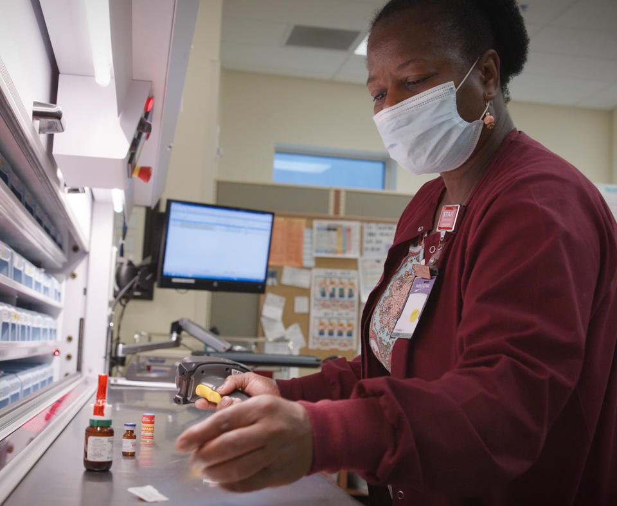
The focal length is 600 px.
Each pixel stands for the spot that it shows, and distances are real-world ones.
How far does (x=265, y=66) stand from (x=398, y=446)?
525 cm

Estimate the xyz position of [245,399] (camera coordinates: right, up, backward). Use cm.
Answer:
(-11, -25, -102)

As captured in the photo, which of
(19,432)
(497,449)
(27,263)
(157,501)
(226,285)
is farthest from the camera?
(226,285)

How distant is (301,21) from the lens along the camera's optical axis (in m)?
4.52

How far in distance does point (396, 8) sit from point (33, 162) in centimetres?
69

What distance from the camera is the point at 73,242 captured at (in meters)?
1.97

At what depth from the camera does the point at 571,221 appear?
66 cm

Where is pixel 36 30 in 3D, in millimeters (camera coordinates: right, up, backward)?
(-468, 384, -1029)

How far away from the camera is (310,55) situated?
16.8 feet

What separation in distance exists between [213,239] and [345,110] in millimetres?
3520

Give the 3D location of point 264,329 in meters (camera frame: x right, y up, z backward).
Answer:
(-0.27, -0.47, -3.65)

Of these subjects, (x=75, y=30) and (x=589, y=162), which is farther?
(x=589, y=162)

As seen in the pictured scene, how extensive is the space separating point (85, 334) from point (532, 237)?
1726 millimetres

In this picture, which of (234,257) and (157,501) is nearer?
(157,501)

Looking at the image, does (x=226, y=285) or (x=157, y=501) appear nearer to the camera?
(x=157, y=501)

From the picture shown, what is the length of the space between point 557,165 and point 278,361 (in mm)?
1587

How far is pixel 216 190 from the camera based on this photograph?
12.6 feet

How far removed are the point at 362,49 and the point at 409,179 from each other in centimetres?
141

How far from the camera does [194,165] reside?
11.3ft

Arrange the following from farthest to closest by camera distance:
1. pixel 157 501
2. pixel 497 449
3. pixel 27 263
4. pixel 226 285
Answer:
pixel 226 285, pixel 27 263, pixel 157 501, pixel 497 449

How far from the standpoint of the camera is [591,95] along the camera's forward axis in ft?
18.8

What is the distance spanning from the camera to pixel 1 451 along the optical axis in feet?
2.61

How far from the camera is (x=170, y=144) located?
5.60ft
